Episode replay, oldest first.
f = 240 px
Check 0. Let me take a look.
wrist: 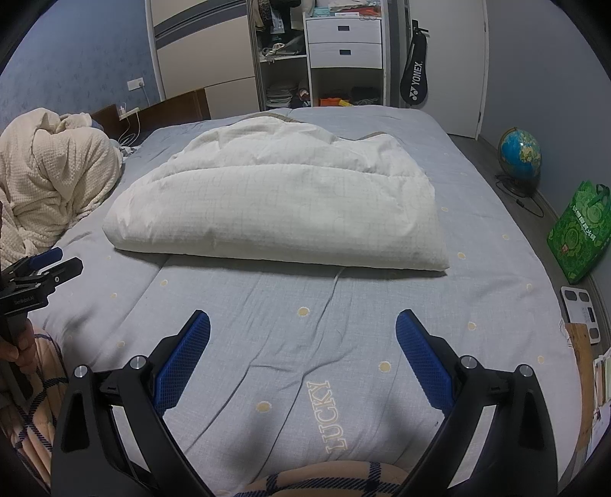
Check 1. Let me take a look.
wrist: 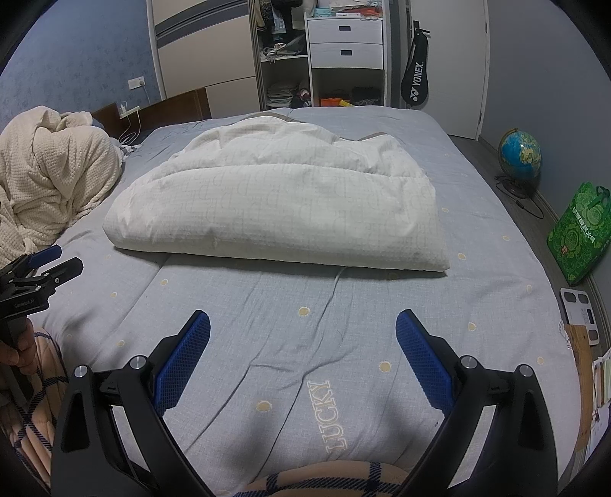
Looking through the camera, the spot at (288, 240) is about 26 centimeters away.
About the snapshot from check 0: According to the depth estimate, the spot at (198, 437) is 15 centimeters from the camera.
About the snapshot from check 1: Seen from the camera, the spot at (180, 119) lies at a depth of 114 centimeters.
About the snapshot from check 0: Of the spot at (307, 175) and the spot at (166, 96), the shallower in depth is the spot at (307, 175).
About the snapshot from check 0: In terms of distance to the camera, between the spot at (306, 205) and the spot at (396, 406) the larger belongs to the spot at (306, 205).
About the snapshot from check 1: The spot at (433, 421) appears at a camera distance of 14 centimeters.
